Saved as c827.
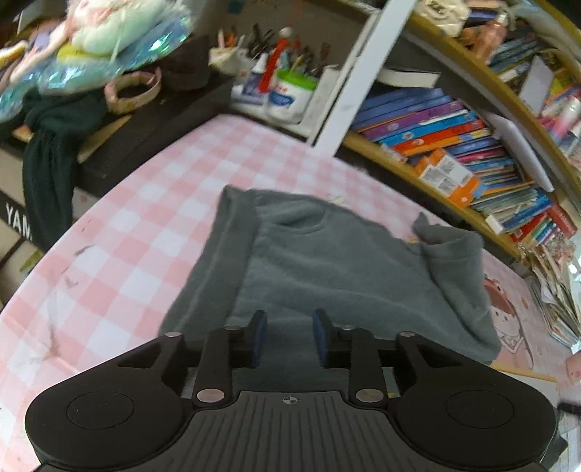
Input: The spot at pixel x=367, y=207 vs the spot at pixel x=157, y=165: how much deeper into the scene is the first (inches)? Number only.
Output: 4.9
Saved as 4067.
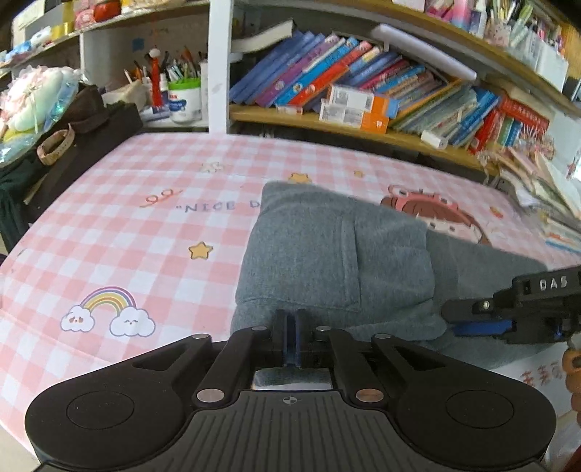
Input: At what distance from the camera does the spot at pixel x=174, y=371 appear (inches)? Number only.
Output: 2.7
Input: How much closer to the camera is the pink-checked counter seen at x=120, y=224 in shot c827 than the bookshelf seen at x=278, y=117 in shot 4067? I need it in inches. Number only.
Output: 11.6
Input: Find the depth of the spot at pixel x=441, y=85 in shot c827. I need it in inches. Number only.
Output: 18.6
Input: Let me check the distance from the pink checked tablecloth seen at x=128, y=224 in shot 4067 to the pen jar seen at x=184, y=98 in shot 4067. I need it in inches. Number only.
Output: 15.1
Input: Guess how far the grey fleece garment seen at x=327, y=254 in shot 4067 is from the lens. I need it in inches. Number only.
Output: 7.8
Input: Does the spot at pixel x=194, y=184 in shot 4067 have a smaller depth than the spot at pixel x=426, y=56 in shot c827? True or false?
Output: true
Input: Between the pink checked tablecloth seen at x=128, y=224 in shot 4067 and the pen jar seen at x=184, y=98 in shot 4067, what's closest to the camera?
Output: pink checked tablecloth
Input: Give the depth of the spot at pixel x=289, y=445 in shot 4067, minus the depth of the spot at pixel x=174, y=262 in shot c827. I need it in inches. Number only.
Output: -6.6
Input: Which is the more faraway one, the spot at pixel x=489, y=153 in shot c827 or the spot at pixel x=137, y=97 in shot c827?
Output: spot at pixel x=489, y=153 in shot c827
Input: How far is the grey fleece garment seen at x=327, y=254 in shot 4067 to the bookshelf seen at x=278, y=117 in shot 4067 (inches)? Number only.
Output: 16.3
